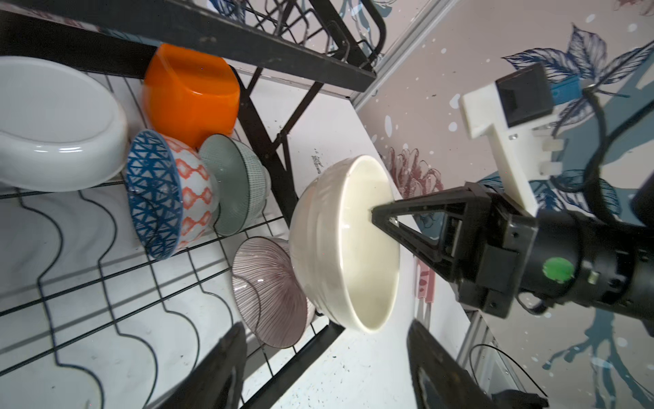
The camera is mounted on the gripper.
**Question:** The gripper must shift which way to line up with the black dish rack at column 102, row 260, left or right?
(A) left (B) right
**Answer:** (A) left

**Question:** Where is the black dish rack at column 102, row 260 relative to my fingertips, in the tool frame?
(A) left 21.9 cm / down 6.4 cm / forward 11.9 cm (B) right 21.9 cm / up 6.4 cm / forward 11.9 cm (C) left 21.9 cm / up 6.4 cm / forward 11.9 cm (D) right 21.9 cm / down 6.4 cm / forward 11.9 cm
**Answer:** (A) left 21.9 cm / down 6.4 cm / forward 11.9 cm

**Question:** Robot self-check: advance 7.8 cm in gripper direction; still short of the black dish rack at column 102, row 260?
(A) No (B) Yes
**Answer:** (B) Yes

